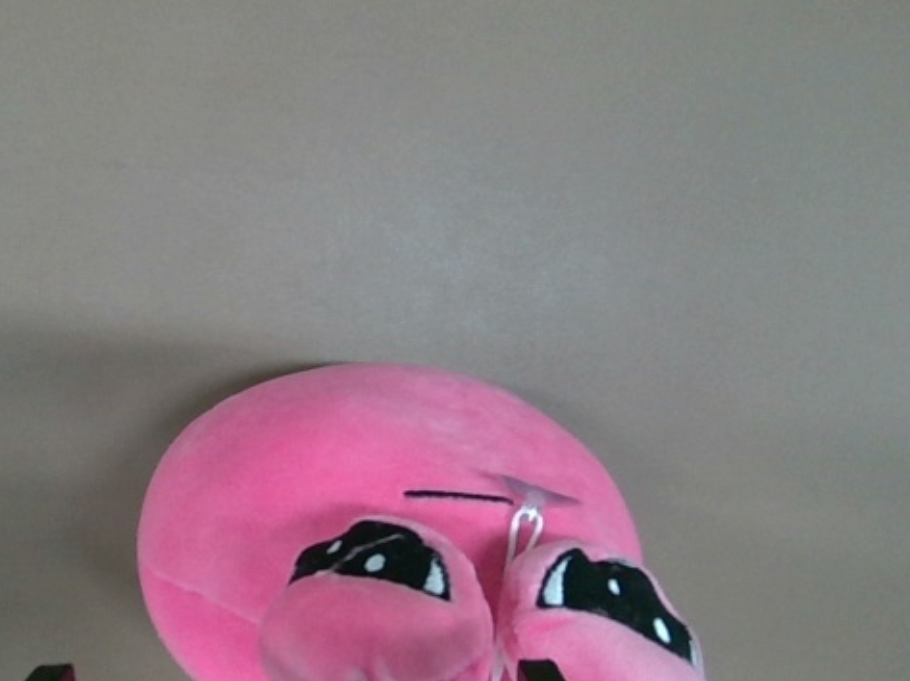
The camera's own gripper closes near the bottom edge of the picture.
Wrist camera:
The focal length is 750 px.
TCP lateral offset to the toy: Right by 1.7 centimetres.
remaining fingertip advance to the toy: 2.8 centimetres.
